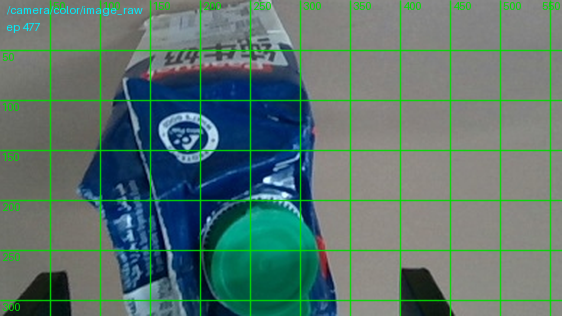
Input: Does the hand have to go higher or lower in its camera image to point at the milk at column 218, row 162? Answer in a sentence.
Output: It's up.
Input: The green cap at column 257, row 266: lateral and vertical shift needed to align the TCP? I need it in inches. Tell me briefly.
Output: About 0.3 inches right and 0.4 inches up.
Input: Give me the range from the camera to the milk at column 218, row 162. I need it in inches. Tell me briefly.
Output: Around 6.1 inches.
